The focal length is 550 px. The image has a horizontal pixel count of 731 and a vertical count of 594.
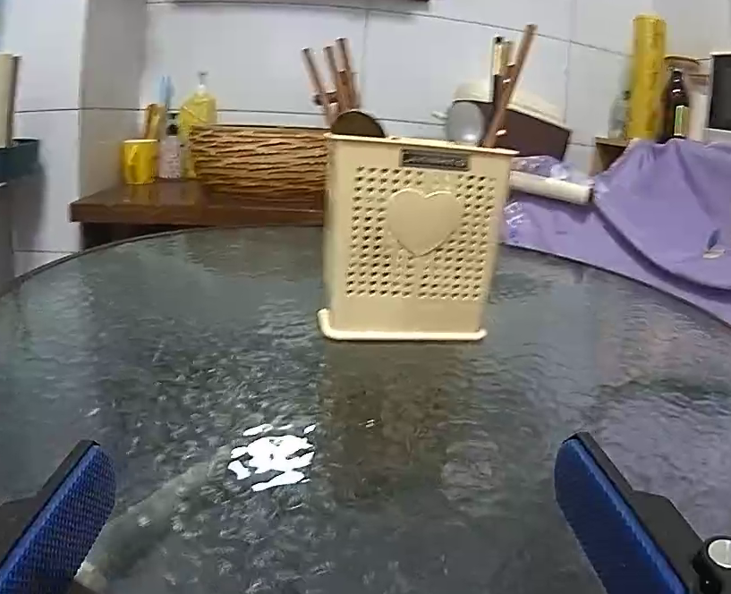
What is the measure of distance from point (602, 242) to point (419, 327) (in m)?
0.673

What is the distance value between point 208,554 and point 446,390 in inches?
8.01

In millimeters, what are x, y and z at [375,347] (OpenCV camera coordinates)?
(8, 39, 424)

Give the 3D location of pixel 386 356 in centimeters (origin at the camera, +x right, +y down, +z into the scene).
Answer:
(1.5, 4.4, 40.9)

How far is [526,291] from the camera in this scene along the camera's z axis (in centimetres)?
60.8

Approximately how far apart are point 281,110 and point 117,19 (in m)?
0.494

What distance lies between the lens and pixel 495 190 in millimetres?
407

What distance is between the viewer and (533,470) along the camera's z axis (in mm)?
277

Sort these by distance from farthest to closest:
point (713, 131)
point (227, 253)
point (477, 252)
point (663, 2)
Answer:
point (663, 2)
point (713, 131)
point (227, 253)
point (477, 252)

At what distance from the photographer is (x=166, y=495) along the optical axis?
0.231 m

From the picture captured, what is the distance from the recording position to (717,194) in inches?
36.87

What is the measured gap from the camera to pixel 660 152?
115.4 centimetres

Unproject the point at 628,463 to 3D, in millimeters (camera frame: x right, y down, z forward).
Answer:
(154, 97, 284)

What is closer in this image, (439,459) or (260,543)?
(260,543)

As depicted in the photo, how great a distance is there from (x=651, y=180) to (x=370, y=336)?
101.1 centimetres

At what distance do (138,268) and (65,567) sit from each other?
52.9cm

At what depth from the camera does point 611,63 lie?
4.652 feet

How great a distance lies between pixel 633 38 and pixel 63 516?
1.622 metres

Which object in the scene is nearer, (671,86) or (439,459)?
(439,459)

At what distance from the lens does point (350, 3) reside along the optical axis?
1.302 m

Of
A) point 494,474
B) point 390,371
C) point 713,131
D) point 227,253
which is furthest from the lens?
point 713,131

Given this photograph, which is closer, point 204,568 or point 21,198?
point 204,568

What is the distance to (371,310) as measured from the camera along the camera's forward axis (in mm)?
426
